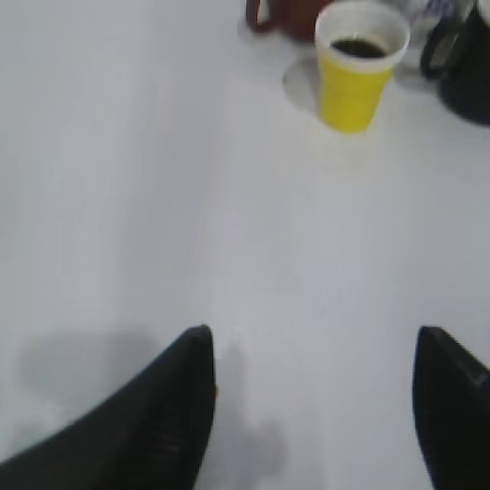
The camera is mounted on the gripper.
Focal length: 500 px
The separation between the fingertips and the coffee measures 34.2 centimetres.
